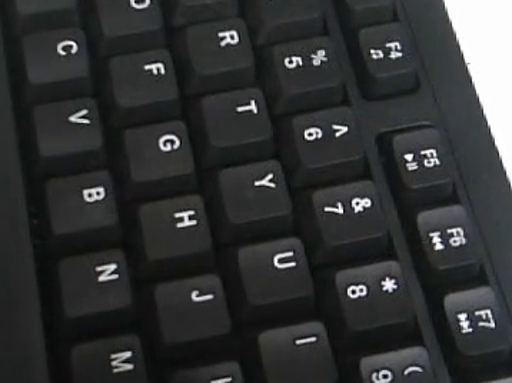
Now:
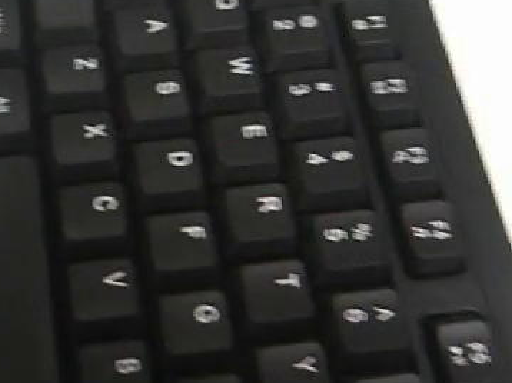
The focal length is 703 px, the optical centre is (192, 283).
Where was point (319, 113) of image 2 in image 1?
out of view
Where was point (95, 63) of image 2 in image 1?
out of view
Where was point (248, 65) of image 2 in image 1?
out of view
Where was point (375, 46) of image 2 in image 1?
out of view
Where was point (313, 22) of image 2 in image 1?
out of view
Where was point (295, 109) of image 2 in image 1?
out of view
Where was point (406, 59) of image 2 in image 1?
out of view
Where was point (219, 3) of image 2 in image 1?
out of view
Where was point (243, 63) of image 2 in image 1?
out of view
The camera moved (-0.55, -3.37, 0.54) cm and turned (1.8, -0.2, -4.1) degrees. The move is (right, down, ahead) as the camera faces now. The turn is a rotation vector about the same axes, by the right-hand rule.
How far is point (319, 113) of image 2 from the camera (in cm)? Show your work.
In image 1: out of view, so can't triangulate
Depth by eye ≈ 17.1 cm
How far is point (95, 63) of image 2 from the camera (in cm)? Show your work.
In image 1: out of view, so can't triangulate
Depth by eye ≈ 17.4 cm
